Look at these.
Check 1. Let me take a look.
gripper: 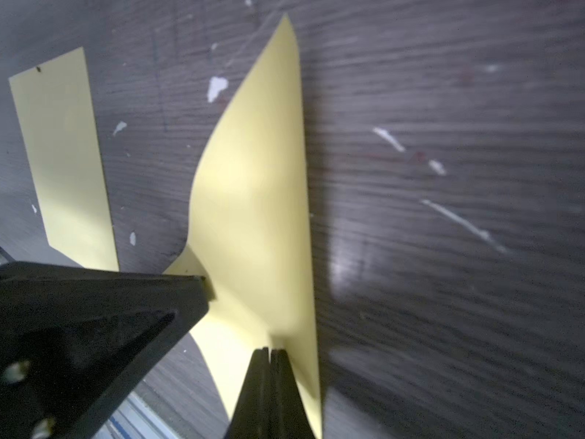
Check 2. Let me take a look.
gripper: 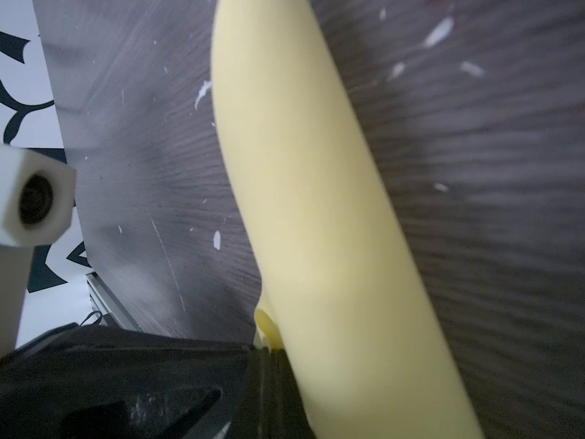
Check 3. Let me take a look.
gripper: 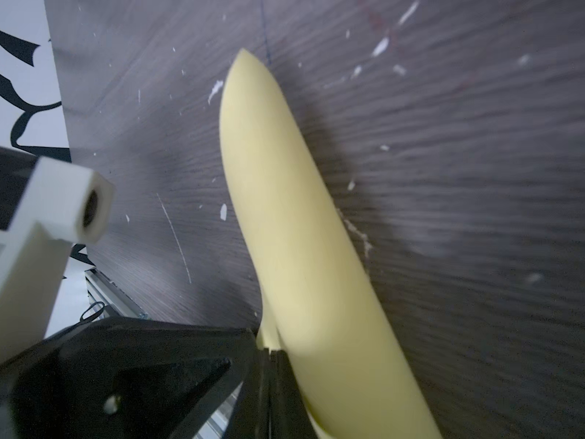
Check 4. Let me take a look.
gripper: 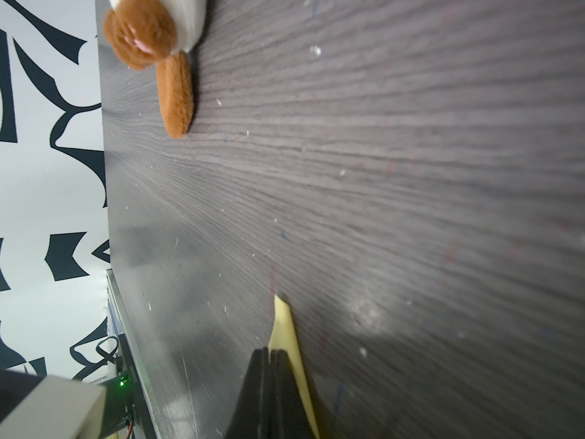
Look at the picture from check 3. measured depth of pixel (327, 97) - 9 cm
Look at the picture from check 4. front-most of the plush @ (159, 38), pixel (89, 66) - the plush @ (159, 38)
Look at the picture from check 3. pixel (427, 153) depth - 7 cm
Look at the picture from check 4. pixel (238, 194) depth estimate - 11 cm
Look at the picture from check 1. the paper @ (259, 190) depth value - 8 cm
